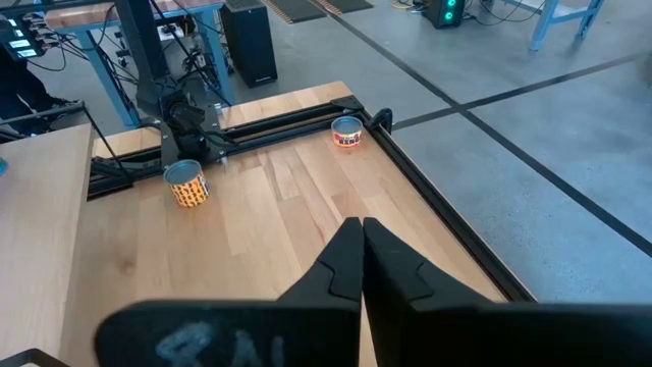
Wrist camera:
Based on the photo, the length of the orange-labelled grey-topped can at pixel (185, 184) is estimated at 8.7 cm.
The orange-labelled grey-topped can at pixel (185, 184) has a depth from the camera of 56.1 cm.
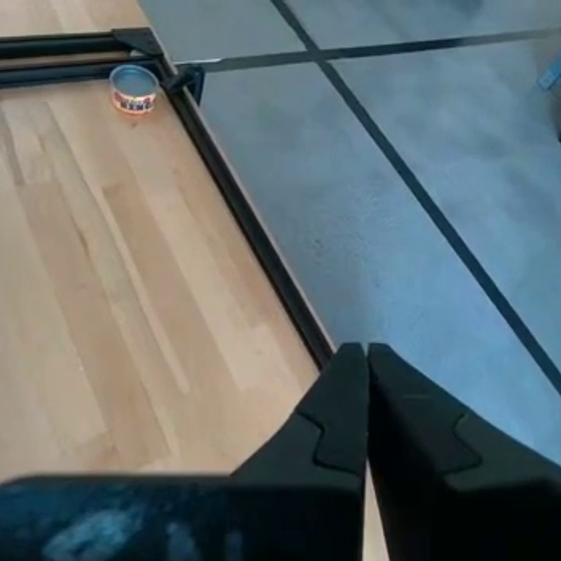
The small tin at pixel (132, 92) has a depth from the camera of 71.3 cm.
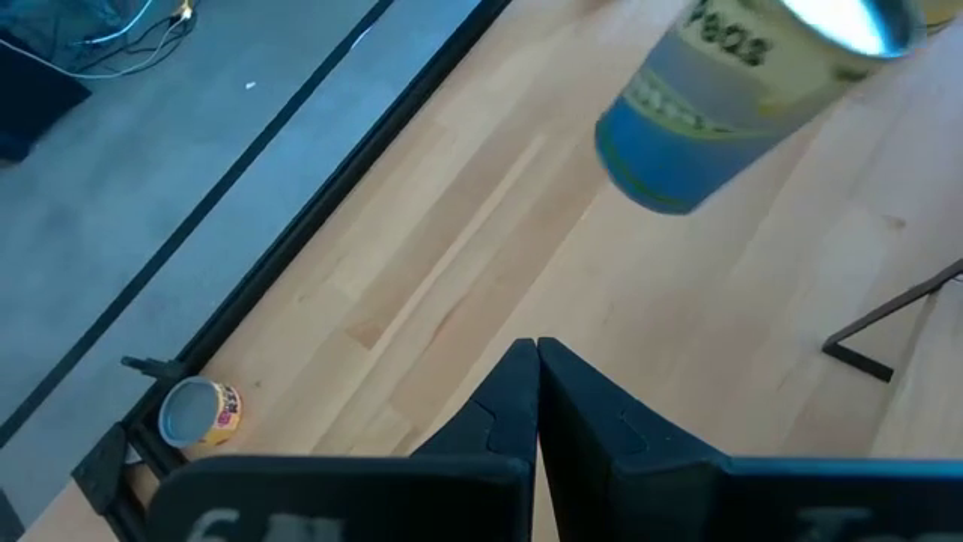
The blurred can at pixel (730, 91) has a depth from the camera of 16.8 cm.
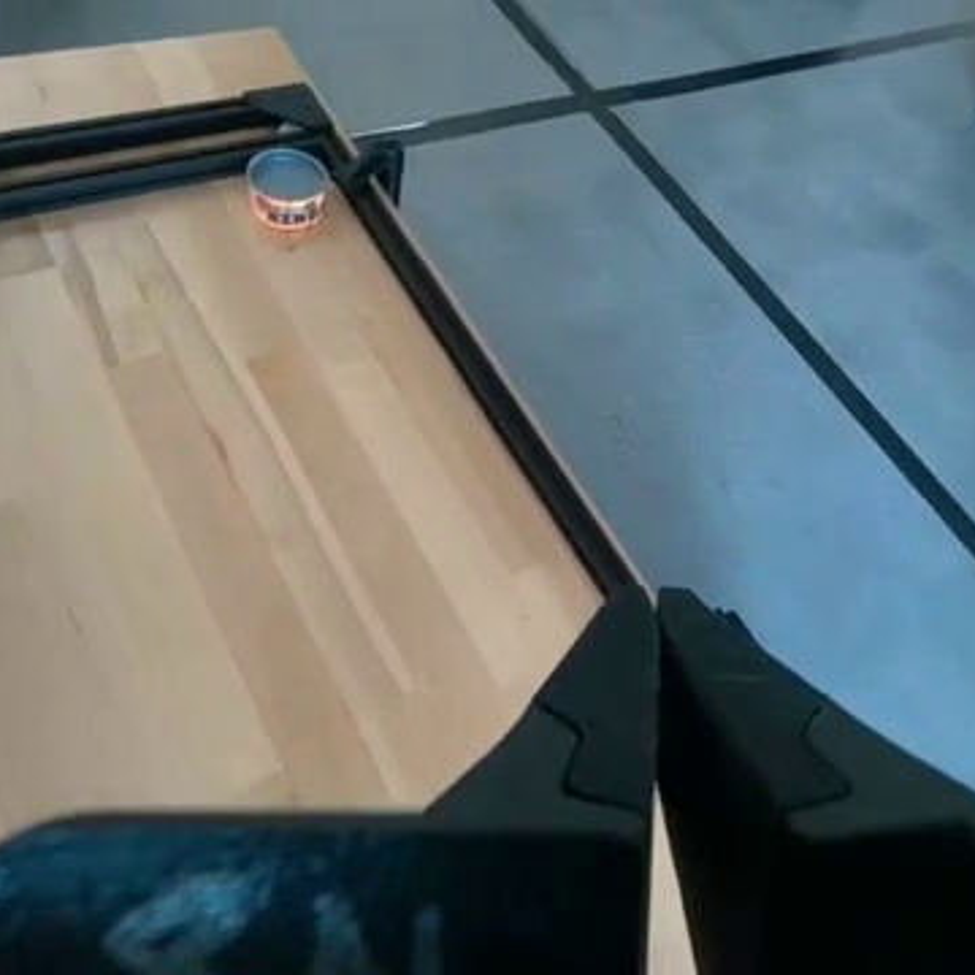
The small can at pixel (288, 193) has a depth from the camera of 72.4 cm.
